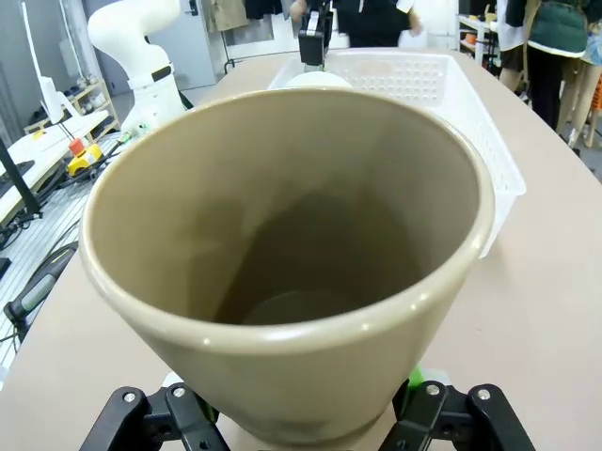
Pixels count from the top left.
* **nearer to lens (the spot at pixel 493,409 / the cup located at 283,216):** The spot at pixel 493,409
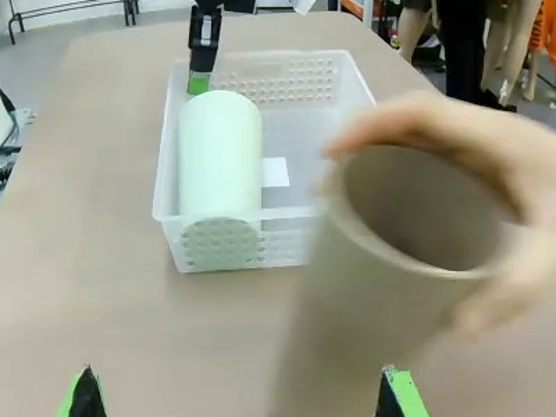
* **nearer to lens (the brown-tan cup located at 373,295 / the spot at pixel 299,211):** The brown-tan cup located at 373,295
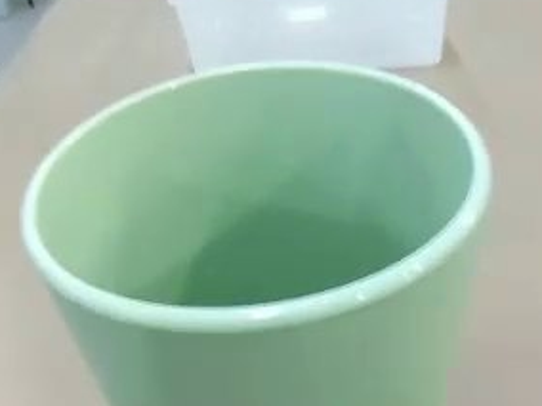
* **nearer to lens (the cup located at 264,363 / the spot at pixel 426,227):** The cup located at 264,363
